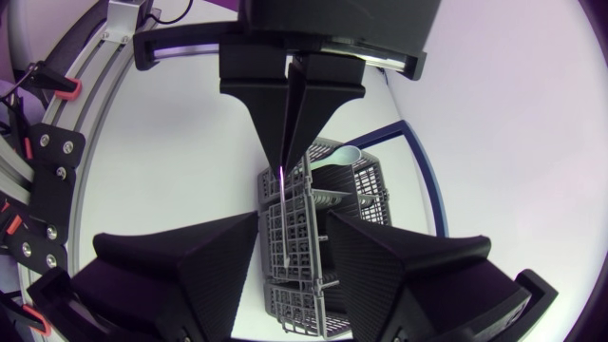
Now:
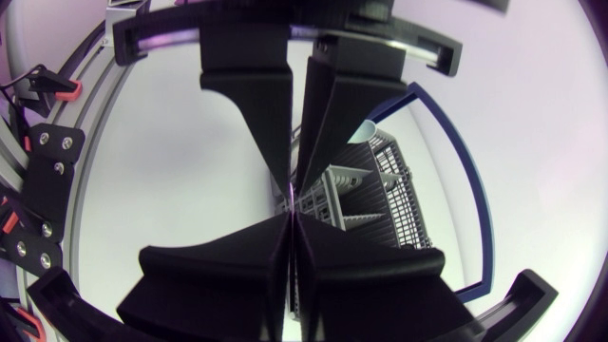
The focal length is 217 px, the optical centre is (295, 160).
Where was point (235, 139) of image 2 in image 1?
[227, 144]
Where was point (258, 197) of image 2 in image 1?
[245, 202]
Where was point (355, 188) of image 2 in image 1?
[334, 205]
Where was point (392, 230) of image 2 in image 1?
hidden
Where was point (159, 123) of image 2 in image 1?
[156, 124]
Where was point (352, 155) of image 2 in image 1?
[335, 175]
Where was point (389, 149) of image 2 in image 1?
[371, 169]
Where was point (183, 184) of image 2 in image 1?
[177, 187]
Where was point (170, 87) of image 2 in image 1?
[169, 87]
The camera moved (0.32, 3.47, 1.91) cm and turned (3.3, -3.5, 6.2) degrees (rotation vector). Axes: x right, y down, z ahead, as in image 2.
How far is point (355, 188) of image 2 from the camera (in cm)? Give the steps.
Same point in image 1: (334, 205)
Lens distortion: small
Without the rotation = (334, 205) rotated by (-3.3, 3.5, -6.2) degrees = (354, 214)
Shift in y = 214 - 188 = 26 px
Pixels from centre = 214 - 160 = 54 px
Depth = (focal length × move down - pixels from centre × move ahead) / shift = (217 × 3.47 - 54 × 1.91) / 26 = (752.99 - 103.14) / 26 = 649.85 / 26 = 25.0 cm
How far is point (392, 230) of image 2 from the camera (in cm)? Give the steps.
Same point in image 1: hidden, so can't triangulate
Estimated depth ≈ 19.7 cm
